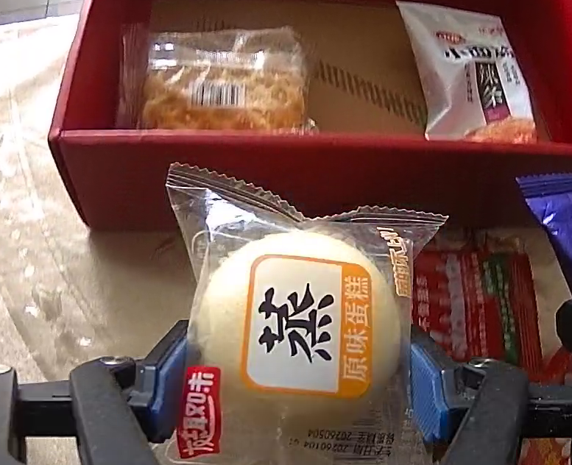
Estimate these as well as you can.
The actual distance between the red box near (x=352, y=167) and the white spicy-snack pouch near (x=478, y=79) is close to 12 cm.
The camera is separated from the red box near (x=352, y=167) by 21 cm.
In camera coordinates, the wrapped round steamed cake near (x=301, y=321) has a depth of 13 cm.
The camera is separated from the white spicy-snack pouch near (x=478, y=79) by 28 cm.
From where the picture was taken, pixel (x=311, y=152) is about 20 cm away.
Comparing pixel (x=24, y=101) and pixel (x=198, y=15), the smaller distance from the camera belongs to pixel (x=24, y=101).
